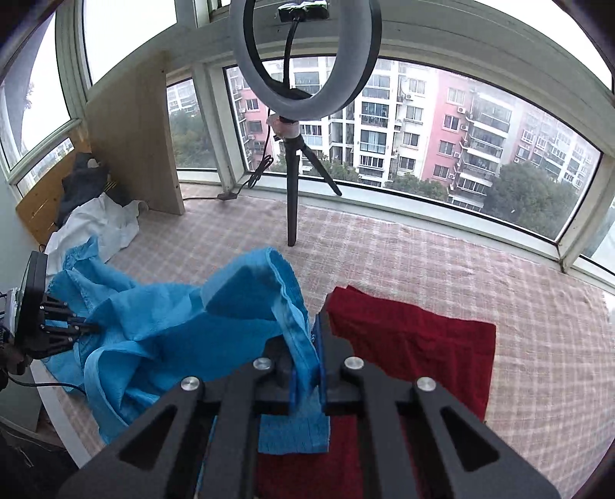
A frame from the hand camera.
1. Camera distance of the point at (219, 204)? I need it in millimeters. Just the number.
545
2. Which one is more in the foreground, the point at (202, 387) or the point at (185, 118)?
point at (202, 387)
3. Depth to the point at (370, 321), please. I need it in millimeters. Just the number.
220
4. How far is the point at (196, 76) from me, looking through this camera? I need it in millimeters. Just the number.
351
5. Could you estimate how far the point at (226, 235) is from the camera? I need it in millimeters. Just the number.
468
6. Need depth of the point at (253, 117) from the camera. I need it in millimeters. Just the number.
468
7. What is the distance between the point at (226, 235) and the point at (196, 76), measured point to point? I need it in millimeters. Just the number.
359
